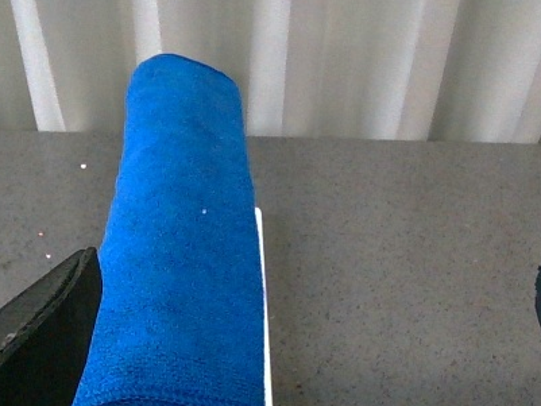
[request] Is the plain bright blue towel @ column 178, row 332 on the left or right of the gripper as seen in the photo? Reply in plain English.
[reply] The plain bright blue towel @ column 178, row 332 lies to the gripper's left.
[request] which way in the cam pic up or down so the jaws face the plain bright blue towel @ column 178, row 332
Reply in plain English.
[reply] Per the wrist feed, pointing the jaws at the plain bright blue towel @ column 178, row 332 needs a move down.
[request] Looking down the gripper's axis, how far ahead of the tips is the plain bright blue towel @ column 178, row 332? Reply in plain English.
[reply] Along the gripper's pointing direction, the plain bright blue towel @ column 178, row 332 lies ahead of the fingertips by 11.8 cm.
